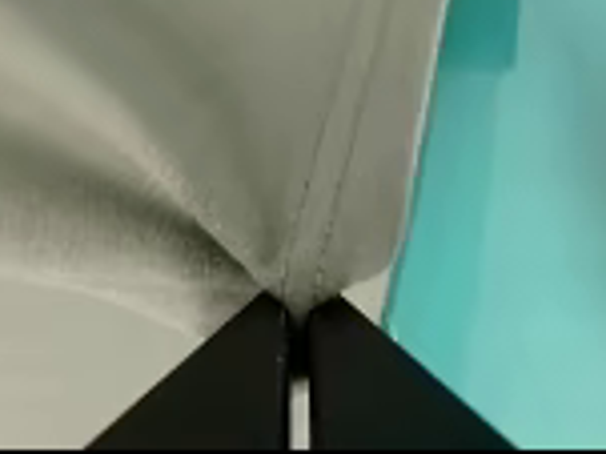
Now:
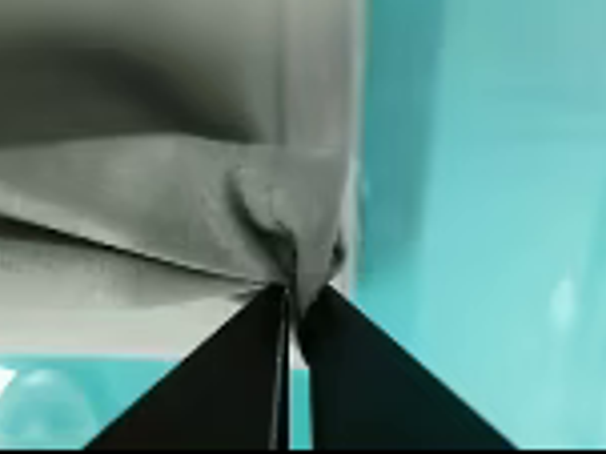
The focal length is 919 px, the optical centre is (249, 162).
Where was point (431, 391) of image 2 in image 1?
on the gripper
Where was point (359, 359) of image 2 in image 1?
on the gripper
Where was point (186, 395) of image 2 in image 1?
on the gripper
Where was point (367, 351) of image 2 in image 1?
on the gripper
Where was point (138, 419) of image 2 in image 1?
on the gripper
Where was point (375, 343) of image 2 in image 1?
on the gripper
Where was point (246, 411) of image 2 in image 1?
on the gripper
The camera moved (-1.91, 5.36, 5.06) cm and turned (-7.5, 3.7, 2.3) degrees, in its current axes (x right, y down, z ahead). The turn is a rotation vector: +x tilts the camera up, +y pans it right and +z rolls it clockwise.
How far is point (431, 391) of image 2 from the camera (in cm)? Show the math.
In image 1: it moves with the camera, so can't triangulate
Depth by eye ≈ 12.0 cm
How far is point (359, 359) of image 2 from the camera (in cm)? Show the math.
In image 1: it moves with the camera, so can't triangulate
Depth by eye ≈ 13.0 cm
